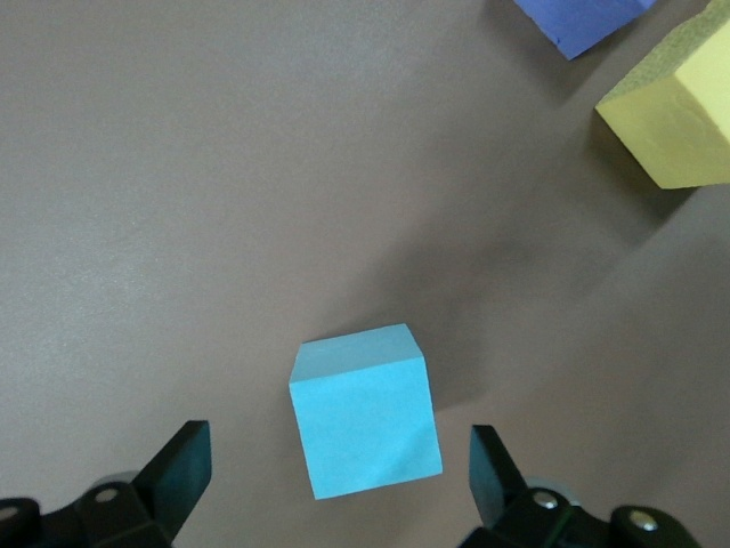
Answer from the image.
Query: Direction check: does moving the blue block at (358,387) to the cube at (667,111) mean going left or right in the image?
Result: right
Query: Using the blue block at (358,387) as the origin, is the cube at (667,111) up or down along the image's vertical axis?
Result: up
